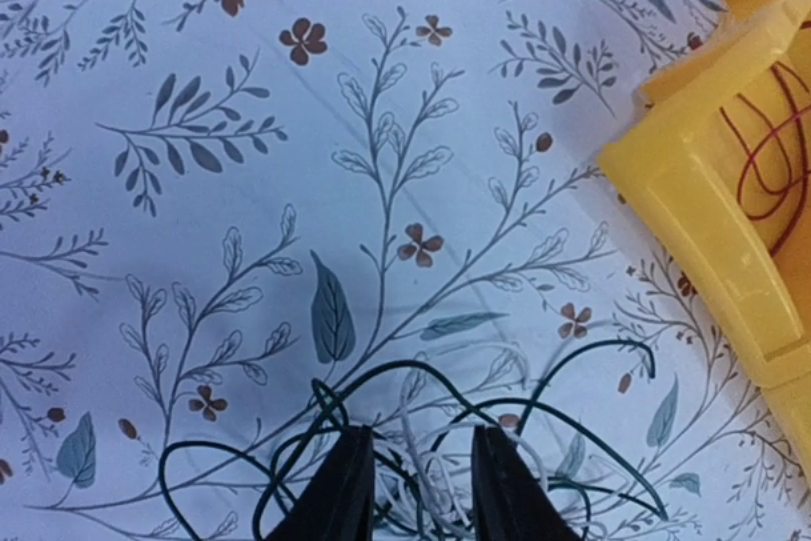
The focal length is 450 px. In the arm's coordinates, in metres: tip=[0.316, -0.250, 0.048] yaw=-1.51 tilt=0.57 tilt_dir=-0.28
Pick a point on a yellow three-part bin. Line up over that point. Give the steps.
Yellow three-part bin: pixel (738, 181)
Going straight down, the gripper lands at: (394, 389)
Offset right in the picture ≈ 0.154 m
Offset up in the picture ≈ 0.073 m
Picture right, in the arm's axes = (cos(yaw), sin(yaw)) = (cos(-1.51), sin(-1.51)) = (0.061, -0.998)
Picture up, in the arm's axes = (-sin(yaw), cos(yaw)) = (0.998, 0.061)
Move = offset right · picture right + offset up · picture up = 0.154 · (0.061, -0.998) + 0.073 · (0.998, 0.061) = (0.082, -0.149) m
Target = tip + move = (0.316, -0.250) + (0.082, -0.149) = (0.398, -0.399) m
Length of the move = √(0.082² + (-0.149)²) = 0.170 m
Lined up before moving (within 0.02 m)? 0.170 ≥ 0.02, so no
